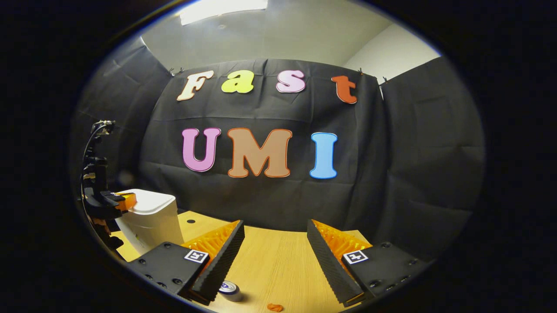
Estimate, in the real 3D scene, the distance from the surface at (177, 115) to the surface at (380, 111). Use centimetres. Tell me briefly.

Roughly 143 centimeters in a straight line.

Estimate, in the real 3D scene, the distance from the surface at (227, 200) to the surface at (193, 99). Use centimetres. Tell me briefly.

Roughly 83 centimeters in a straight line.

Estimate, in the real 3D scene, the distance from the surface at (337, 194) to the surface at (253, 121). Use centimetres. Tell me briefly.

Roughly 66 centimeters in a straight line.

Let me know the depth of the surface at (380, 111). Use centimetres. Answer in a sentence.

I'd estimate 73 centimeters.

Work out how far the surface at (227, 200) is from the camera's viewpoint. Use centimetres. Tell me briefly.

78 centimeters, roughly.

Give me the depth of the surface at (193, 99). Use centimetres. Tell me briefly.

About 80 centimeters from the camera.

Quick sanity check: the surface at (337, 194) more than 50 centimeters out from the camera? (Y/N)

Y

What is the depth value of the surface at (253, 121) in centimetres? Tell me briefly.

Somewhere near 77 centimeters.

